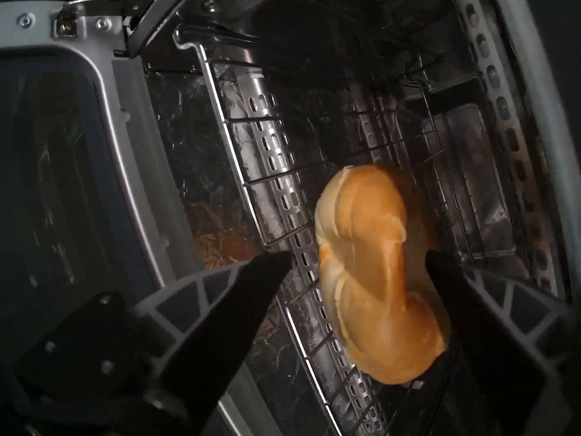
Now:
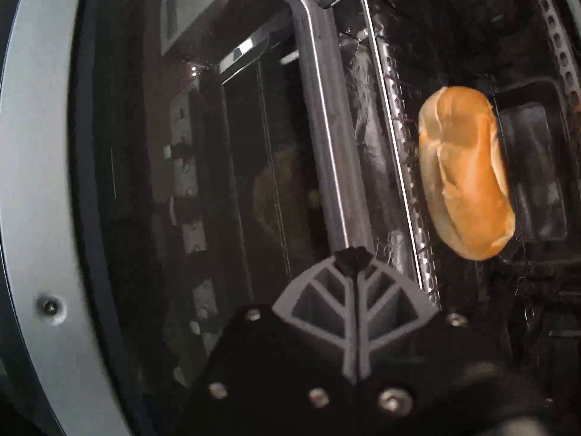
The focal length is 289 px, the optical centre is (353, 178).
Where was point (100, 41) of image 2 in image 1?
out of view
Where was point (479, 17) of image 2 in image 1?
[383, 21]
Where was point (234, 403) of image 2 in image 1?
on the gripper
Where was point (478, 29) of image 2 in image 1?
[386, 34]
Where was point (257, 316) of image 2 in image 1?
on the gripper
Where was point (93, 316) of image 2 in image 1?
on the gripper
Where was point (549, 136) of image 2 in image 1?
[488, 142]
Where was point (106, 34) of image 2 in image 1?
out of view
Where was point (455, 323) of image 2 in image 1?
on the gripper
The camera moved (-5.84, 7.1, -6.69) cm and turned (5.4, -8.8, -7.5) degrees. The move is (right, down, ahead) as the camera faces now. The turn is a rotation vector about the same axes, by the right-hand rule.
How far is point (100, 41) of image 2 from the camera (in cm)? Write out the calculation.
Same point in image 1: out of view, so can't triangulate
Depth by eye ≈ 10.2 cm
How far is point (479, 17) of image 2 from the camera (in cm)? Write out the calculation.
Same point in image 1: (383, 21)
Lens distortion: too large to triangulate
Depth by eye ≈ 26.0 cm
